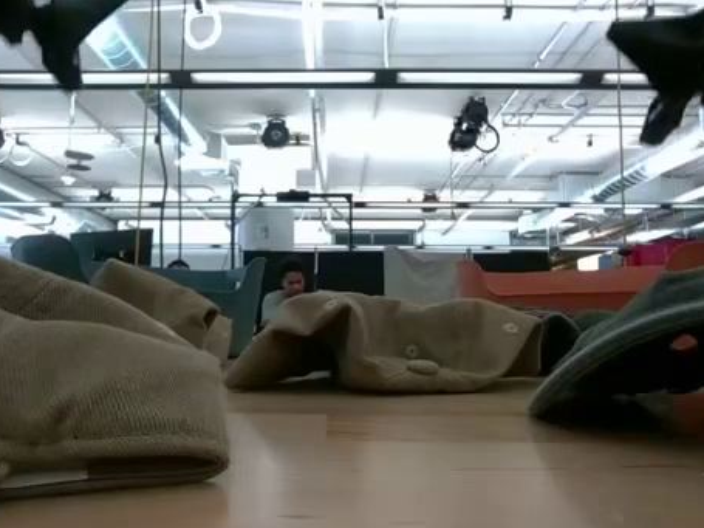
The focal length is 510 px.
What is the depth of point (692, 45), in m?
0.395
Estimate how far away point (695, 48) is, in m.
0.394
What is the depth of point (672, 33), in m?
0.413
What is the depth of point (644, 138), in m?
0.486
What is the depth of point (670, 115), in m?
0.482
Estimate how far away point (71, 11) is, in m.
0.414
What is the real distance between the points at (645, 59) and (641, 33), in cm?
2.4
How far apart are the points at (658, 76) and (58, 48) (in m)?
0.514
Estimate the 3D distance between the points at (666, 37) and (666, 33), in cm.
0.8
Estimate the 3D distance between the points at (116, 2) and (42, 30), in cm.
6.5
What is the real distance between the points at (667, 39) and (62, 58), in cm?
52.1
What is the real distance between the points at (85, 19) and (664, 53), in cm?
47.4
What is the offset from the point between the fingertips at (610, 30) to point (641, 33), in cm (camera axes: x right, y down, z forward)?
1.5, 1.2, -1.9
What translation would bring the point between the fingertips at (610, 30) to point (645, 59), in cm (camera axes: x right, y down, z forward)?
2.7, 2.8, -0.7
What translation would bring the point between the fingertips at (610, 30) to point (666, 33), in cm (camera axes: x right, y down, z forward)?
3.2, 1.5, -2.5
